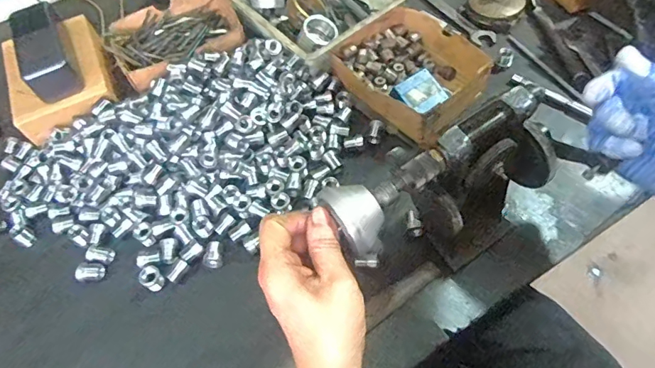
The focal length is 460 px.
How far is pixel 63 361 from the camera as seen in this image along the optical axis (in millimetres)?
456

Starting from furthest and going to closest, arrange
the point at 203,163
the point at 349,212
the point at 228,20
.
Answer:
the point at 228,20
the point at 203,163
the point at 349,212

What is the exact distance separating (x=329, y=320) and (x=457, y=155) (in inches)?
6.05

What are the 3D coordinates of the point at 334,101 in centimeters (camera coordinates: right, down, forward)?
(0.8, -10.5, 58.0)

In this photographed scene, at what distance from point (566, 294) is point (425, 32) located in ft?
2.500

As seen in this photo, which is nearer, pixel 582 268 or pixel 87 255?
pixel 87 255

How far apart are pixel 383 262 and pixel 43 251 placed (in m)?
0.377

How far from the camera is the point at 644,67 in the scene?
0.346m

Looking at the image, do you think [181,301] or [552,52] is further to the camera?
[552,52]

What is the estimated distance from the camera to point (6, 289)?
0.497 meters

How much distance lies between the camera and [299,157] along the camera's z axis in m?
0.537

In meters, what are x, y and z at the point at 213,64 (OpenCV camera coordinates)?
(-0.150, -0.157, 0.596)

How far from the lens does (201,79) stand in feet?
1.976

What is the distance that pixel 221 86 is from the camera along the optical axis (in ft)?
1.831

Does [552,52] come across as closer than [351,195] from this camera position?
No

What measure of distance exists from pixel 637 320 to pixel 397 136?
0.809 metres

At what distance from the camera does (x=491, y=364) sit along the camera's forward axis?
53.5 cm

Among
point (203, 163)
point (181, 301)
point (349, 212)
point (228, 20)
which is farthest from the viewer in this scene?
point (228, 20)

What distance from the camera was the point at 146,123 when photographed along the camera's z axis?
528 mm

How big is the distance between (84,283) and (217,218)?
0.151 meters

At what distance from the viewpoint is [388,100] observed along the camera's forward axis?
1.768 ft

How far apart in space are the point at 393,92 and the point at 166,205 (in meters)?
0.298

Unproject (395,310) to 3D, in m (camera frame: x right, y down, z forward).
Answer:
(0.066, 0.124, 0.456)
